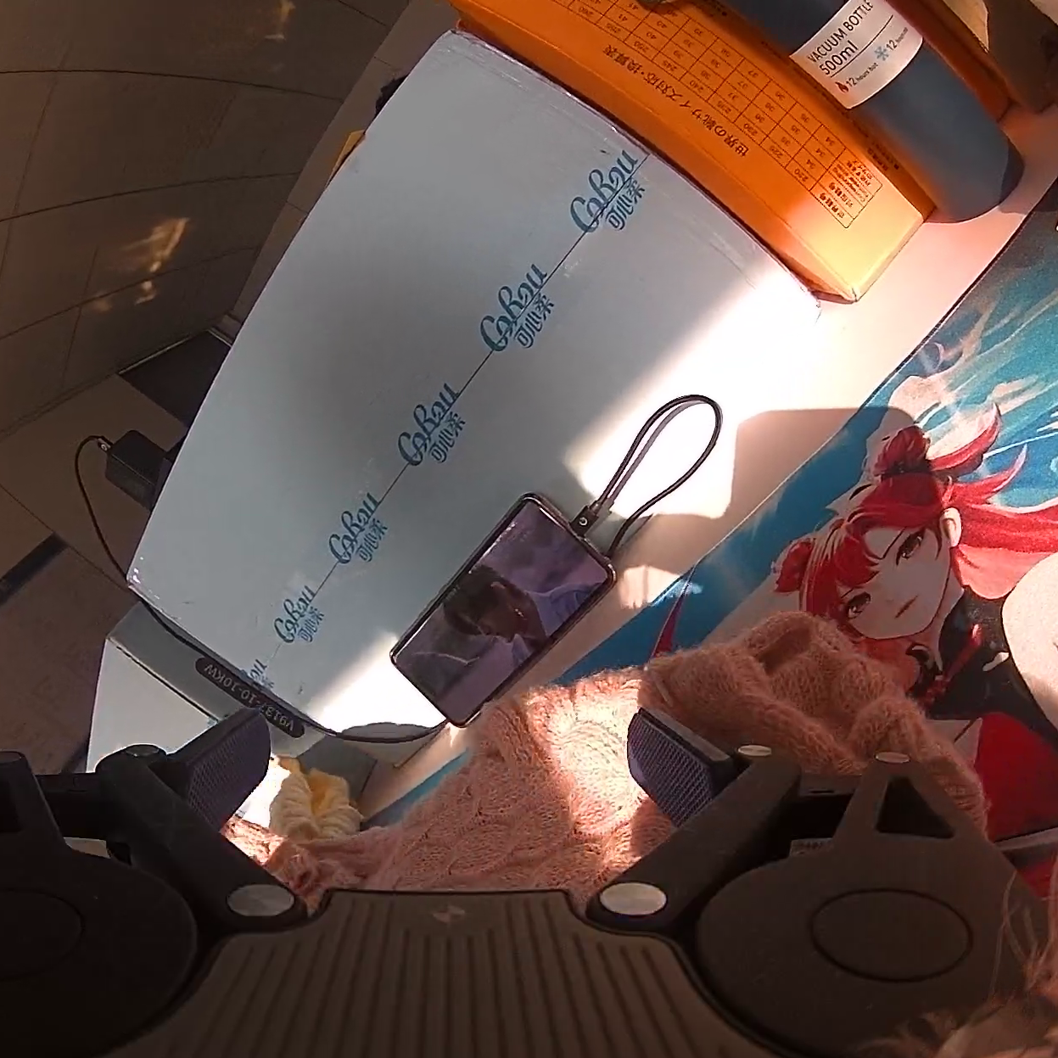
In the camera's frame, what displacement brings the orange box at pixel (680, 70) to where the phone at pixel (534, 576) is? Give left/right, up/down and forward/back. Answer in millimetres.

left: 68 / down: 264 / forward: 148

Is the phone too wide relative to a 100 millimeters gripper opening?

No

